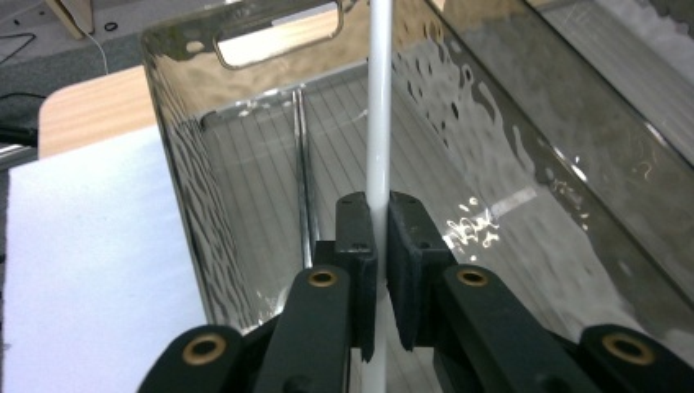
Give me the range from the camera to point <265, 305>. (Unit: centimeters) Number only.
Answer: 19.3
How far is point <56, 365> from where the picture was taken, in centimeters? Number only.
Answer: 18.4
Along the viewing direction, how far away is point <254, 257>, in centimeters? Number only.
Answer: 20.7
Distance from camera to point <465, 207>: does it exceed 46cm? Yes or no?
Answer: No
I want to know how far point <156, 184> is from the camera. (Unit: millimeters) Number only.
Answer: 234
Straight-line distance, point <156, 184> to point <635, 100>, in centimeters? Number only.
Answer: 34.2
